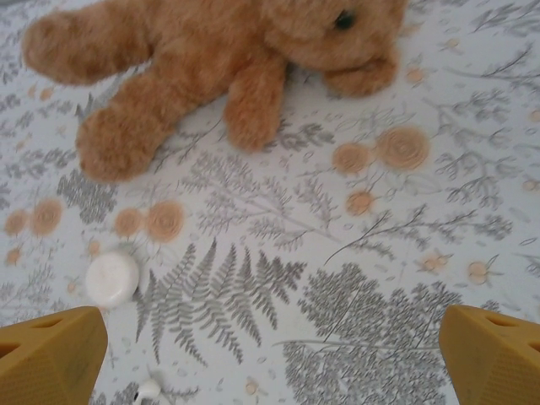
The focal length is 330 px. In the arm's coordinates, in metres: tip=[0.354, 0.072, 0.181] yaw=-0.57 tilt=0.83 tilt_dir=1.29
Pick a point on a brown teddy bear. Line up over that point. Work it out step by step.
Brown teddy bear: pixel (211, 48)
Going straight down, the gripper lands at: (339, 317)
Error right in the picture ≈ -0.080 m
Error up in the picture ≈ 0.205 m
Picture right, in the arm's axes = (cos(yaw), sin(yaw)) = (cos(-0.57), sin(-0.57)) = (0.842, -0.540)
Picture up, in the arm's axes = (-sin(yaw), cos(yaw)) = (0.540, 0.842)
Move = error right · picture right + error up · picture up = -0.080 · (0.842, -0.540) + 0.205 · (0.540, 0.842) = (0.043, 0.216) m
Goal = tip + move = (0.354, 0.072) + (0.043, 0.216) = (0.397, 0.288) m
Distance to move = √(0.043² + 0.216²) = 0.220 m
Already lined up (within 0.02 m)? 0.220 ≥ 0.02, so no
